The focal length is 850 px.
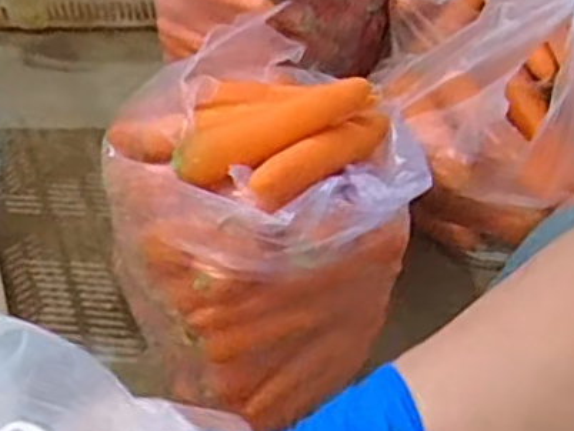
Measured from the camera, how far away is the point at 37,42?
3.982ft

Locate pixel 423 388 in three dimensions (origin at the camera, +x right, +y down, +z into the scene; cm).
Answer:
(5.6, 7.0, 35.2)

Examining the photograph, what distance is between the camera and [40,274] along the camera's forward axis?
3.073 feet

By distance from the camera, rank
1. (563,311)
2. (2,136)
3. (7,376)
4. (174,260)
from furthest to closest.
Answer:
(2,136) > (174,260) > (7,376) > (563,311)

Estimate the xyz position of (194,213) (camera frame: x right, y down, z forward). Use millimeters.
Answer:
(-67, -2, 636)

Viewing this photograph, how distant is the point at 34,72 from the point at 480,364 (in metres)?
0.93

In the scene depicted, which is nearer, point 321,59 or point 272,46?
point 272,46

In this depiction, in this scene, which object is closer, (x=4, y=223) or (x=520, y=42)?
(x=520, y=42)

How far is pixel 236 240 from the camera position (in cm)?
63.0

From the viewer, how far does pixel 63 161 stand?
1.04 metres

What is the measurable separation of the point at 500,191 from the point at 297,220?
1.068 feet

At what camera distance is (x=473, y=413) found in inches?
13.57

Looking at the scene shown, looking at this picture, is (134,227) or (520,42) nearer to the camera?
(134,227)

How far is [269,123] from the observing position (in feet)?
2.23

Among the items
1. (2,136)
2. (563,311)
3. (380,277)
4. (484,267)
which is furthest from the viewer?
(2,136)

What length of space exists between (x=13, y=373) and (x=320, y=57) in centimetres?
57.2

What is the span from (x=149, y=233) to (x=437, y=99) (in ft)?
1.18

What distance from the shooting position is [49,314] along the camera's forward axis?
2.951 feet

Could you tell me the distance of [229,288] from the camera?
0.67m

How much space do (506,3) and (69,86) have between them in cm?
59.7

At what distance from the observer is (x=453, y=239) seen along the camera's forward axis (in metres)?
0.92

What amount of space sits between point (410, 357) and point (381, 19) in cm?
72.0

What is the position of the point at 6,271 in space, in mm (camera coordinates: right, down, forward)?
(-296, 58, 935)
